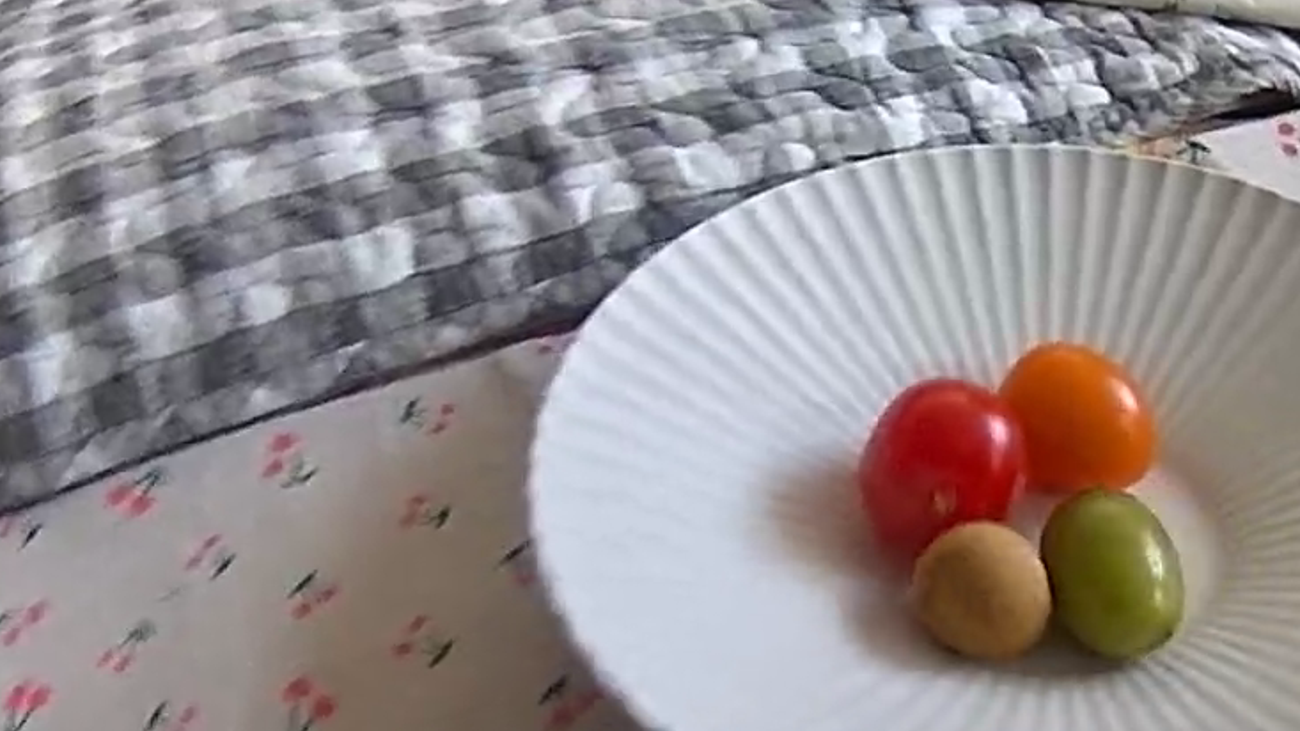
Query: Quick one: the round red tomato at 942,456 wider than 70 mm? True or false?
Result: false
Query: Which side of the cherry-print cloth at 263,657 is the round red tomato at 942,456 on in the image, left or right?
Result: right
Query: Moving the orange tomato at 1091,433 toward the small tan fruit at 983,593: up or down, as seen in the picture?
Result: down
